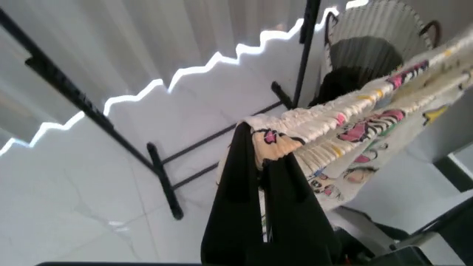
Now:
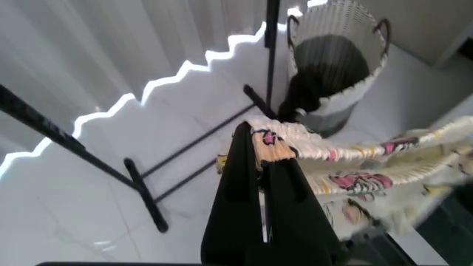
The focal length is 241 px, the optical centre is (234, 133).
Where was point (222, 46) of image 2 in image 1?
[254, 40]
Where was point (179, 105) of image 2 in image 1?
[205, 96]
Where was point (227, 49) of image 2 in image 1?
[258, 44]
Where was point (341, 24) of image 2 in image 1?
[382, 25]
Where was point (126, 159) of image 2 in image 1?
[149, 144]
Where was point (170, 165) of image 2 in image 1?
[191, 154]
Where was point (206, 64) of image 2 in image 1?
[236, 57]
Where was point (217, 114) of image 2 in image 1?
[242, 108]
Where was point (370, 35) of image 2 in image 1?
[415, 38]
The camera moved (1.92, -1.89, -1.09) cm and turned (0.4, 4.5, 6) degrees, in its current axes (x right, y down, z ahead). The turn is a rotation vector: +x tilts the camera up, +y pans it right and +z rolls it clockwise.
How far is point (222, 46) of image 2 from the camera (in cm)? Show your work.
In image 1: (254, 40)
Lens distortion: small
Without the rotation = (254, 40) rotated by (-0.4, -4.5, -6) degrees = (225, 42)
Shift in y = 42 − 46 = -4 px, too small to triangulate
Depth ≈ 145.5 cm
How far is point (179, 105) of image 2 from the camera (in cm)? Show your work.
In image 1: (205, 96)
Lens distortion: small
Without the rotation = (205, 96) rotated by (-0.4, -4.5, -6) degrees = (182, 102)
Shift in x = 182 − 179 = 3 px, too small to triangulate
Depth ≈ 131.9 cm
